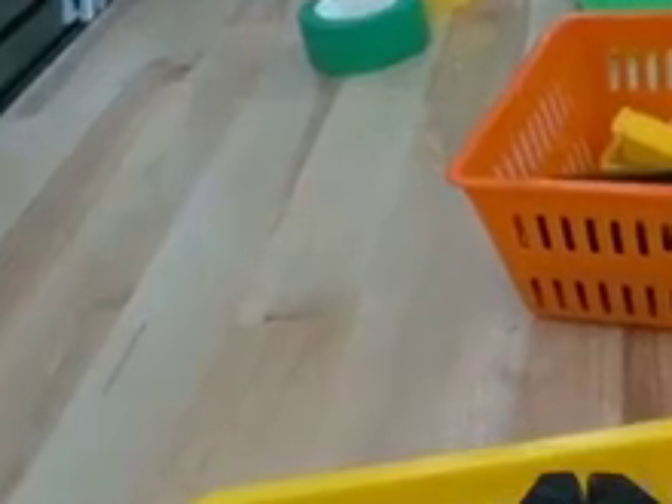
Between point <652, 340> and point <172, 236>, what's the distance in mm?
199
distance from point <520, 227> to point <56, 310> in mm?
184
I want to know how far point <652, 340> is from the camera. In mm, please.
281
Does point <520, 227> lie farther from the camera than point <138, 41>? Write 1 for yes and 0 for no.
0
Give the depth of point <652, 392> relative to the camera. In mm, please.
264
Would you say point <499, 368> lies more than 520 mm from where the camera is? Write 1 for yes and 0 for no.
0
